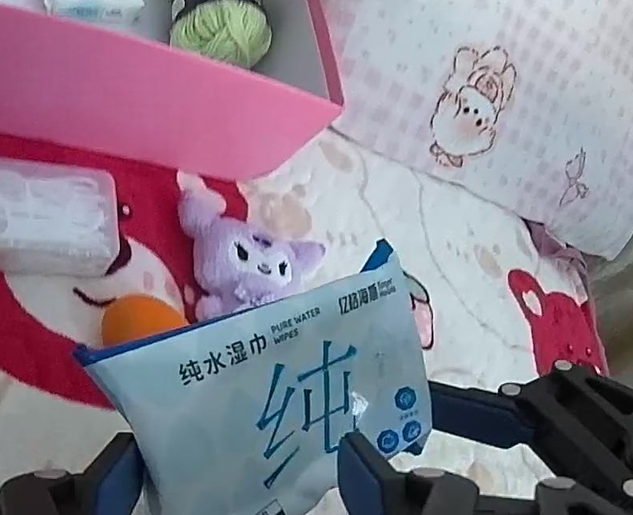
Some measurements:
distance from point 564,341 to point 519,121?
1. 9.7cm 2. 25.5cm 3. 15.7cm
2
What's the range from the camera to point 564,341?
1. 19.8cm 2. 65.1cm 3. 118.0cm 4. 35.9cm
2
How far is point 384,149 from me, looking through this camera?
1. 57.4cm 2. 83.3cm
1
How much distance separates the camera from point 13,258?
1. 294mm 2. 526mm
1
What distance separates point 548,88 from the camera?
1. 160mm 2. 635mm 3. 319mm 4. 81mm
2
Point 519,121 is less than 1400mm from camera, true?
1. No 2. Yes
2
